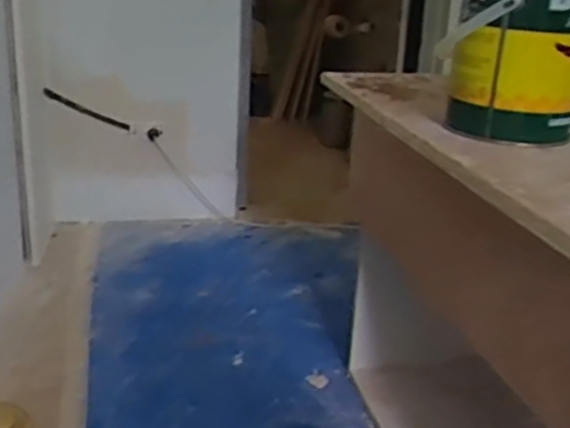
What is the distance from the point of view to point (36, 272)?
202.4 centimetres

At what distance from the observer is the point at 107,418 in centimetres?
137.1

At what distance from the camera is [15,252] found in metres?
1.922

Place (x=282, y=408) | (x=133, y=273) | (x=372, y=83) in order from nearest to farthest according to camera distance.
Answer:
(x=372, y=83) → (x=282, y=408) → (x=133, y=273)

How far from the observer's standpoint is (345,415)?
4.616ft

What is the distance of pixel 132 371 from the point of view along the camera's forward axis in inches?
59.81

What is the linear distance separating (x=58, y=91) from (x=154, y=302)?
2.661 ft

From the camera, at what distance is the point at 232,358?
1.633m

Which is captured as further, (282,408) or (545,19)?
(282,408)

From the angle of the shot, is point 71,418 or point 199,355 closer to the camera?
point 71,418

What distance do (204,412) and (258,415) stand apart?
0.108m

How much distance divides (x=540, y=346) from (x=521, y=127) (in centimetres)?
28.4

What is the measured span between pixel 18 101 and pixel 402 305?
1.205 m

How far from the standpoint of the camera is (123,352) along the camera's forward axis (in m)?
1.573

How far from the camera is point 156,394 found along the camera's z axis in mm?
1461

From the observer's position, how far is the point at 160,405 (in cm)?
143.7

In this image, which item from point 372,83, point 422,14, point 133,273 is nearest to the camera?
point 372,83

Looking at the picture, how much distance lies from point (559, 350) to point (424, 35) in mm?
2137

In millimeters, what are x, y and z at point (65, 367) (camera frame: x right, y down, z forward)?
(-463, 323, 1517)

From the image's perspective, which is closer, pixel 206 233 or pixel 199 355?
pixel 199 355

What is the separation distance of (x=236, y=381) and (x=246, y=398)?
6.8cm

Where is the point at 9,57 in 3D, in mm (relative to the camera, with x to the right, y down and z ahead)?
(-730, -415, 1898)

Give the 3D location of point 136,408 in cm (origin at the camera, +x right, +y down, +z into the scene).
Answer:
(-29.2, 38.2, 141.3)
